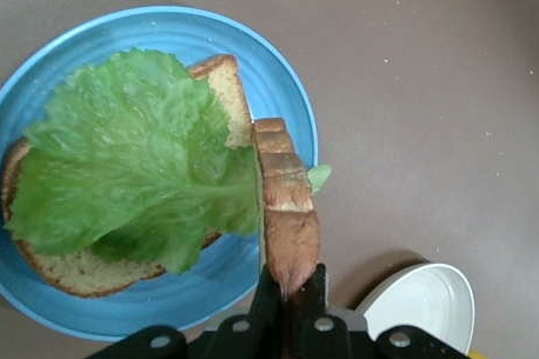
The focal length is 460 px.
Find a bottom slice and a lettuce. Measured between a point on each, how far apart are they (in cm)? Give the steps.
Bottom slice: pixel (71, 268), depth ~ 24.4 cm
Lettuce: pixel (135, 166), depth ~ 22.8 cm
Gap across the image ~ 7.1 cm
Depth gap = 24.4 - 22.8 = 1.6 cm
Total distance = sqrt(gap across the image**2 + depth gap**2) = sqrt(7.1**2 + 1.6**2) = 7.3 cm
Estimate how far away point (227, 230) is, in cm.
26.0
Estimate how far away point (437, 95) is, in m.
0.432
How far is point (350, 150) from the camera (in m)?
0.379
